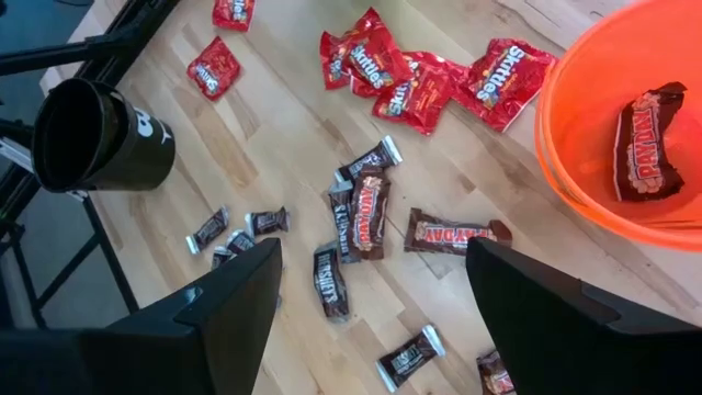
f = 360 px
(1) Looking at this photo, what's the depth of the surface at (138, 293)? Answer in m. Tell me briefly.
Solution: It's roughly 0.512 m from the lens.
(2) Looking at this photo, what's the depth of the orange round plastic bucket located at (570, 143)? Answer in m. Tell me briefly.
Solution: It's roughly 0.306 m from the lens.
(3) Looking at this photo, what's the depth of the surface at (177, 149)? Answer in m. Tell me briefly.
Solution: It's roughly 0.515 m from the lens.
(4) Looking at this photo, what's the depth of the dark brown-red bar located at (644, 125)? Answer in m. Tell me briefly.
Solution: It's roughly 0.269 m from the lens.
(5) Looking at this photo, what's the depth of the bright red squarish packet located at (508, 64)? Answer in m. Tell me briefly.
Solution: It's roughly 0.330 m from the lens.
